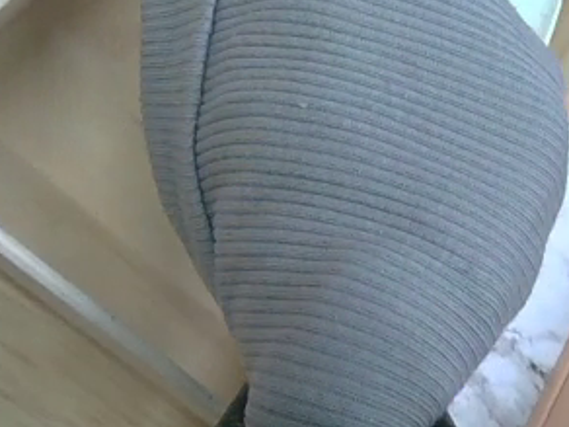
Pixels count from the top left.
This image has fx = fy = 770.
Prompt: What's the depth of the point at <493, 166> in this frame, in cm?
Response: Approximately 10.7 centimeters.

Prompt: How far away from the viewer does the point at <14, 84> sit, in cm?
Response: Approximately 17.9 centimeters.

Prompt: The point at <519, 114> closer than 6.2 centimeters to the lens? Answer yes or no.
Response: No.

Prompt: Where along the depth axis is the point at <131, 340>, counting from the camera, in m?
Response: Approximately 0.143 meters.

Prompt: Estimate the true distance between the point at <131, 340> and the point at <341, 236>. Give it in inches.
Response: Approximately 2.3 inches.

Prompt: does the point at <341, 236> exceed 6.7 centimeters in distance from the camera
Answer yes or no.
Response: Yes.

